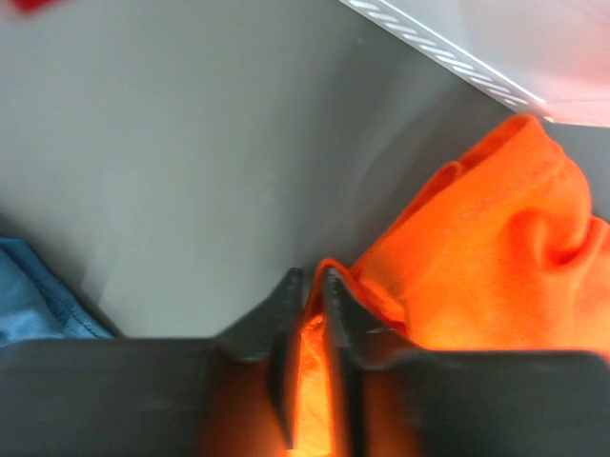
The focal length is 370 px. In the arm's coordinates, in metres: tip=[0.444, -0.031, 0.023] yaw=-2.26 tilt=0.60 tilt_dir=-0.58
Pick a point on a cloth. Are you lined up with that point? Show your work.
Cloth: at (494, 261)
Going straight down, the gripper lands at: (312, 275)
Offset right in the picture ≈ 0.060 m
Offset up in the picture ≈ 0.017 m
Picture right, in the arm's axes = (cos(yaw), sin(yaw)) = (cos(-2.26), sin(-2.26)) = (-0.636, -0.772)
Picture up, in the arm's axes = (-sin(yaw), cos(yaw)) = (0.772, -0.636)
Move = offset right × picture right + offset up × picture up = 0.060 × (-0.636, -0.772) + 0.017 × (0.772, -0.636) = (-0.025, -0.057) m
Target = tip + move = (0.444, -0.031) + (-0.025, -0.057) = (0.419, -0.088) m
Length of the move = √((-0.025)² + (-0.057)²) = 0.062 m
Lined up (within 0.02 m)? 0.062 ≥ 0.02, so no
